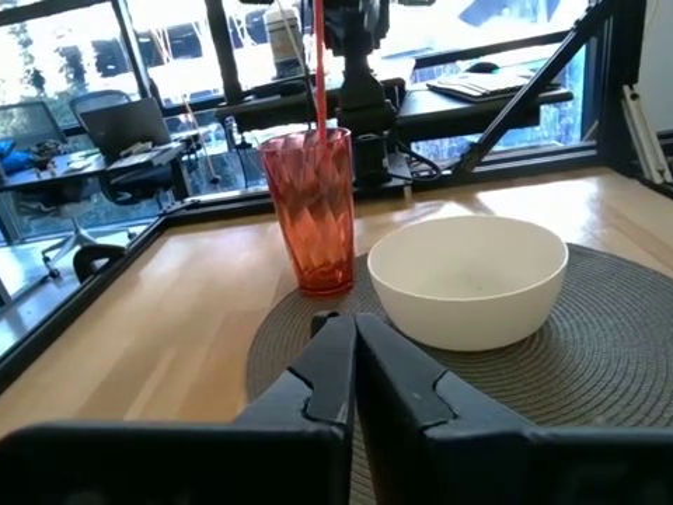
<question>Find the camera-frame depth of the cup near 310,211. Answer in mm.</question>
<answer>439 millimetres</answer>
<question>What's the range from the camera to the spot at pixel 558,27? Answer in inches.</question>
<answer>110.7 inches</answer>
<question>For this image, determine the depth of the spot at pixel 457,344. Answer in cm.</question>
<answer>34.5 centimetres</answer>
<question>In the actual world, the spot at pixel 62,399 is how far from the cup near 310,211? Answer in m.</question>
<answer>0.280 metres</answer>
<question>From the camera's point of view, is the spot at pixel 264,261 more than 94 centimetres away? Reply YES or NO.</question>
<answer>NO</answer>
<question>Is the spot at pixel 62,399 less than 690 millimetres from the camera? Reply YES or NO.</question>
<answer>YES</answer>
